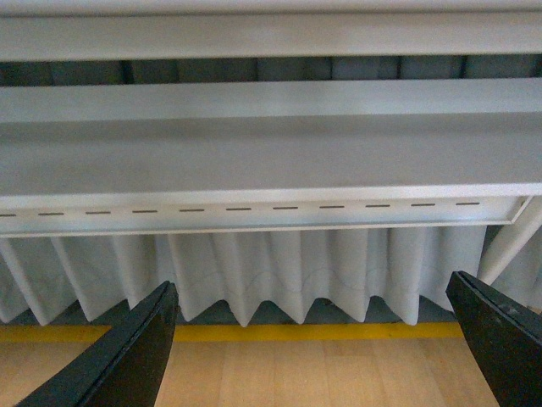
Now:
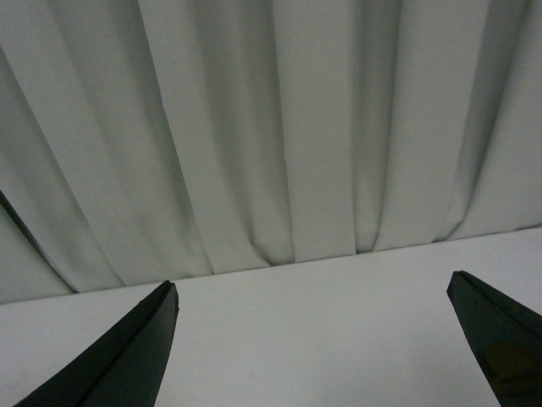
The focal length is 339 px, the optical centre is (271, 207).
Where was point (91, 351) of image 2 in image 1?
on the gripper
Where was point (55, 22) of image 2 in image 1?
out of view
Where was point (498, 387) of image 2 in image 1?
on the gripper
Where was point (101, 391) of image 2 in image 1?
on the gripper
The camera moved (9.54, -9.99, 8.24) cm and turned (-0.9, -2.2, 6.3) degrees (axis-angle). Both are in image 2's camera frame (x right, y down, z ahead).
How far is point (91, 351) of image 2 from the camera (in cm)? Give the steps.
Match in image 1: it moves with the camera, so can't triangulate
Depth by eye ~ 7.4 cm
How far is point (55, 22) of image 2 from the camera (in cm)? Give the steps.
Match in image 1: out of view, so can't triangulate
Depth by eye ~ 30.2 cm
